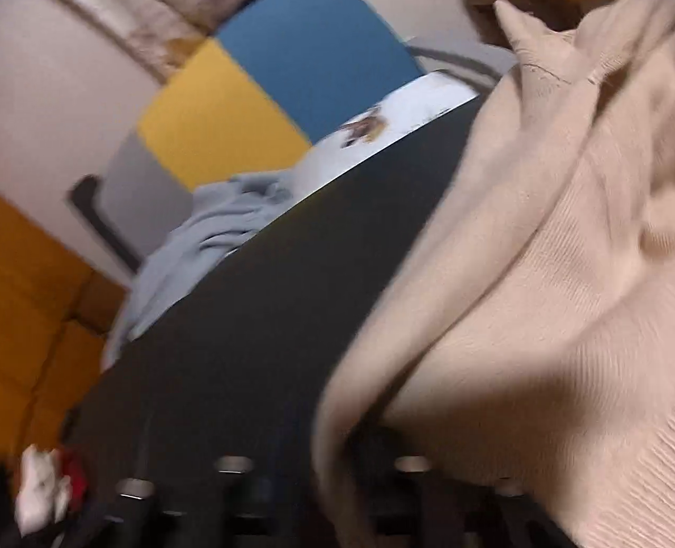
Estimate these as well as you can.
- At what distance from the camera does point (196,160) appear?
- Somewhere near 33 in.
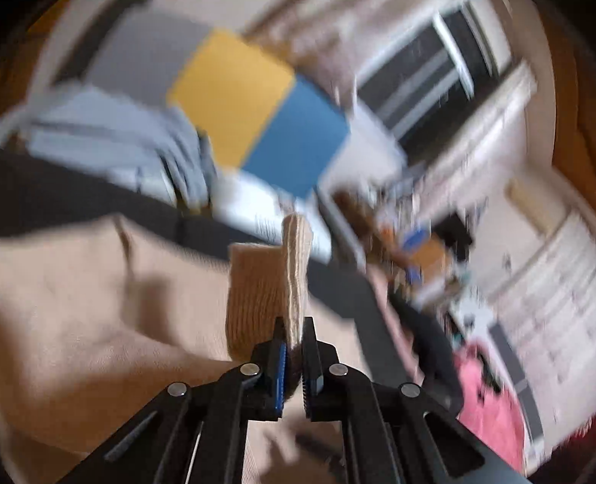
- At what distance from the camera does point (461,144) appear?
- Somewhere near 51 in.
